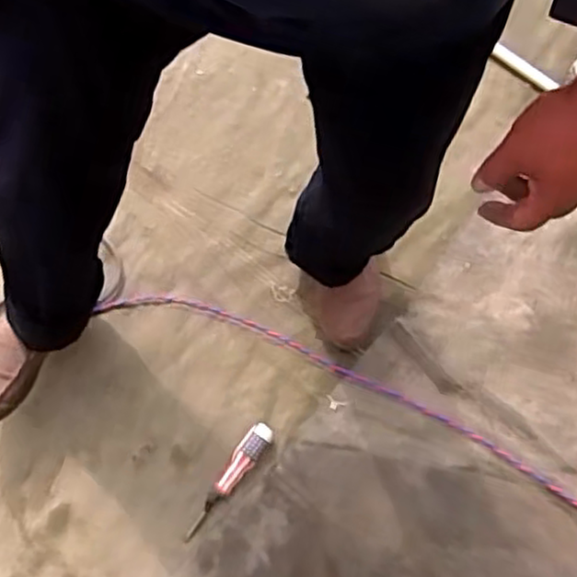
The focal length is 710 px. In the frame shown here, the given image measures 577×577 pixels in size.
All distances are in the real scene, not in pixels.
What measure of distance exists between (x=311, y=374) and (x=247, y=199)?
1.042 ft

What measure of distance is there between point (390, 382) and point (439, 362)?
0.269 ft

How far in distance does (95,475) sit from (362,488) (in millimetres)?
389

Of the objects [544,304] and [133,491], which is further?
[544,304]

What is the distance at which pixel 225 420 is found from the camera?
106.8cm

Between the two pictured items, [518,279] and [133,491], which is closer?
[133,491]

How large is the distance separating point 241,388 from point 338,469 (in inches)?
7.29

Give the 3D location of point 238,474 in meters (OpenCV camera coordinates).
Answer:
(-0.072, 0.263, 1.025)

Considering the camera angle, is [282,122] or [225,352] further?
[282,122]

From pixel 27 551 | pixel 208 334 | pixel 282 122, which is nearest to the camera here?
pixel 27 551

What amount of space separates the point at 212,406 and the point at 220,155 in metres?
0.43

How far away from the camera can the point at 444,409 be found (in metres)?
1.08

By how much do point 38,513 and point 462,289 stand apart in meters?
0.72

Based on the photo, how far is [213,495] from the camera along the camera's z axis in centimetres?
103.2

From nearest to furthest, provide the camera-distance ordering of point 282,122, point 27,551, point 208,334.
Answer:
point 27,551
point 208,334
point 282,122

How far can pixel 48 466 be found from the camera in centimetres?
104.0

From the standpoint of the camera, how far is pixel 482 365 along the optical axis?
3.652 feet

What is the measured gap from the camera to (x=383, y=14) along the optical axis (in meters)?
0.49

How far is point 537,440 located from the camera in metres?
1.08

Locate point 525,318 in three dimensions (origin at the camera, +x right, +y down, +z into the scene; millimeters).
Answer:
(371, 46, 1130)

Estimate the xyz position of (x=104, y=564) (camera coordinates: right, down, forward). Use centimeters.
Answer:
(-25.7, 38.3, 100.6)

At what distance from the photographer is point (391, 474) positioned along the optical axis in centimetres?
105.5

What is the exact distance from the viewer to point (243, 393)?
3.563 ft
